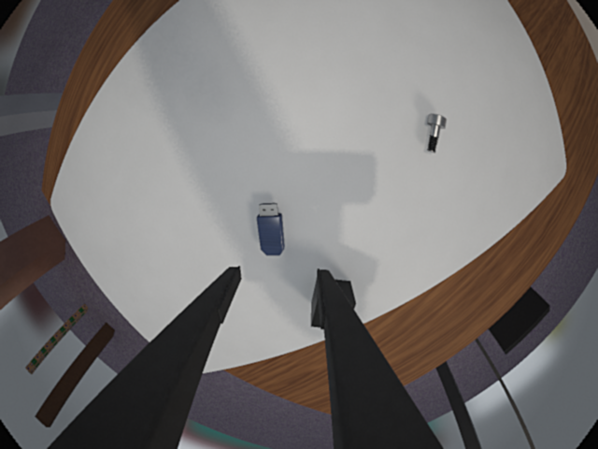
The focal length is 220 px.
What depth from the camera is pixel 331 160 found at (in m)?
0.156

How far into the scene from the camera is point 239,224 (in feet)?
0.584

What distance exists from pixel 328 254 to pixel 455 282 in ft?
0.486

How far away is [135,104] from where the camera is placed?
141 millimetres

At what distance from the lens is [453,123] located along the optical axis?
13.6 cm

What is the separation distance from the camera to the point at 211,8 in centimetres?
11.0

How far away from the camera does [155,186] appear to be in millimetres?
169

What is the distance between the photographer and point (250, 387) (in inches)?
69.62

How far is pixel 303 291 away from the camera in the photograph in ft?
0.653

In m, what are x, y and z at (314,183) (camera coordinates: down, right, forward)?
(-0.030, 0.011, 0.163)

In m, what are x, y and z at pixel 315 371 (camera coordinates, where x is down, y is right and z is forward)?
(0.198, 0.022, 0.252)

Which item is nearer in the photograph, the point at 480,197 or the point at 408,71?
the point at 408,71

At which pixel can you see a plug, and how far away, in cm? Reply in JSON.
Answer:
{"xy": [270, 229], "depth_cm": 16.8}

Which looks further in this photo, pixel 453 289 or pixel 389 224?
pixel 453 289

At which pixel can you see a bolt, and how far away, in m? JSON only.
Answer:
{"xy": [435, 126], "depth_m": 0.130}

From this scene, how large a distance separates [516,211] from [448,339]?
0.609 feet

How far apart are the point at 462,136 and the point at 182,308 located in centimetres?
33.1

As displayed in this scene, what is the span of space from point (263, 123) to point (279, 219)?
7.2cm

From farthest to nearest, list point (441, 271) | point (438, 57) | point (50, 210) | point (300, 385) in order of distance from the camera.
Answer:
point (50, 210)
point (300, 385)
point (441, 271)
point (438, 57)
